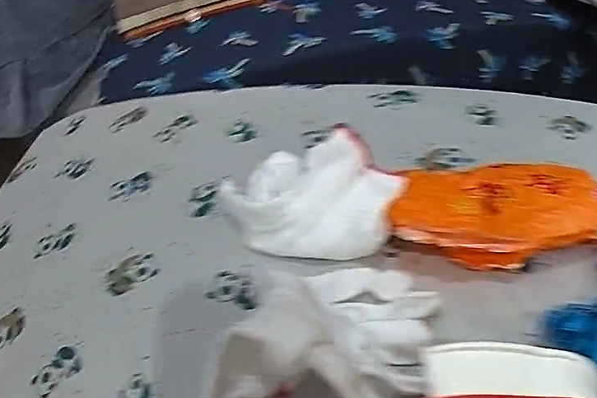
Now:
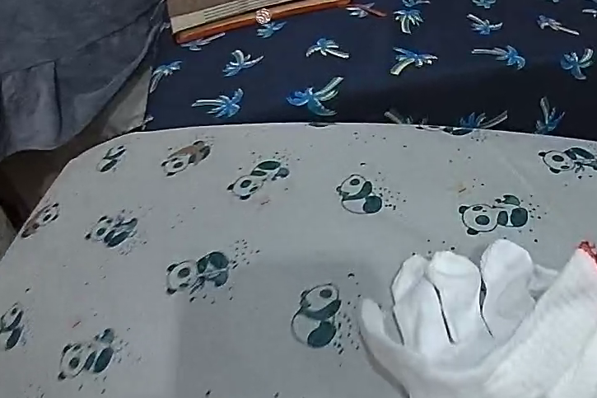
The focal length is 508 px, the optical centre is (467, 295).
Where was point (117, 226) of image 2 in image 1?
[79, 164]
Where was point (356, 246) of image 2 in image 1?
[233, 161]
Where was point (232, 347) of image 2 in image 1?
[147, 222]
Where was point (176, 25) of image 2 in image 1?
[123, 26]
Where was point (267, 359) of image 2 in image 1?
[167, 226]
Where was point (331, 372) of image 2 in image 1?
[203, 228]
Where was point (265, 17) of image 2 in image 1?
[194, 16]
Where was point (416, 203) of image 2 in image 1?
[275, 133]
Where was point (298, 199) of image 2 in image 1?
[200, 137]
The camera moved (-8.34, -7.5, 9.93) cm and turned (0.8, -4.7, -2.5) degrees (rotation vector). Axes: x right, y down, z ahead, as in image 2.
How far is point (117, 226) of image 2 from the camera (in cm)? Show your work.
In image 1: (79, 164)
Lens distortion: too large to triangulate
Depth by eye ≈ 24.6 cm
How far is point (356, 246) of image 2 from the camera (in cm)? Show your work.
In image 1: (233, 161)
Lens distortion: too large to triangulate
Depth by eye ≈ 24.3 cm
